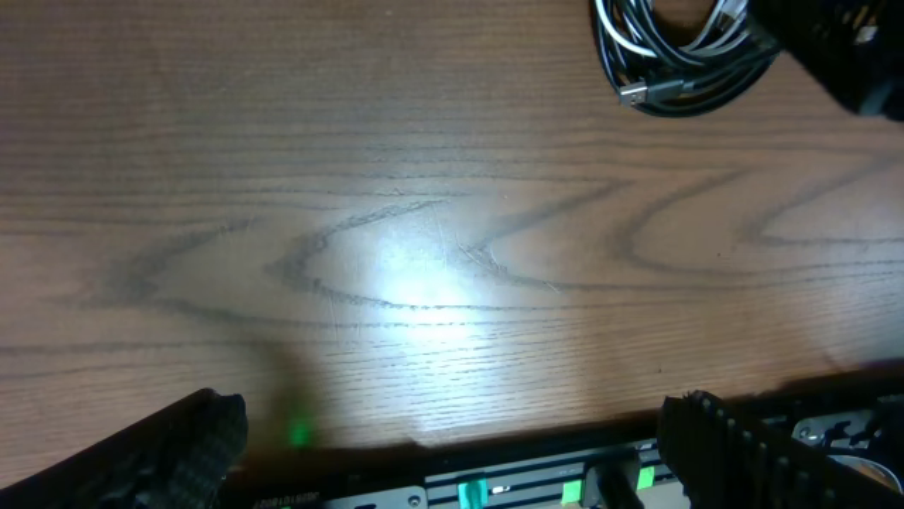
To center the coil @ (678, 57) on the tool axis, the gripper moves 0.11 m right and 0.06 m up.
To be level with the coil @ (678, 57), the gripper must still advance 0.18 m.
